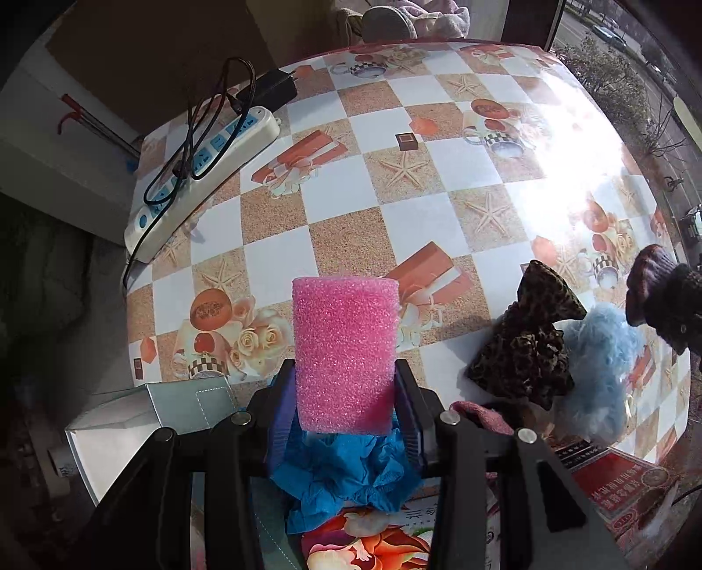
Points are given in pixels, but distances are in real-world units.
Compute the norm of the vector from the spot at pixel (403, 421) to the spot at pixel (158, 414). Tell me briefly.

Straight line: 14.5 centimeters.

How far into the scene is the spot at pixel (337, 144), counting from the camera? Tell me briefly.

The camera is 24.8 centimeters from the spot at pixel (337, 144).

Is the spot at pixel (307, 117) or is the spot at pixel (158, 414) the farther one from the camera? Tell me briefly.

My answer is the spot at pixel (307, 117).

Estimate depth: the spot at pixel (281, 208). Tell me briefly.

Approximately 24.3 centimeters.

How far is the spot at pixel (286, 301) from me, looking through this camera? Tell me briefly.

Depth: 22.9 centimeters.

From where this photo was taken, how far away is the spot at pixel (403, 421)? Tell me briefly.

It's about 9.1 centimeters away.

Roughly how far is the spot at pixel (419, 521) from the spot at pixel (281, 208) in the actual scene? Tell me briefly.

Somewhere around 29.6 centimeters.

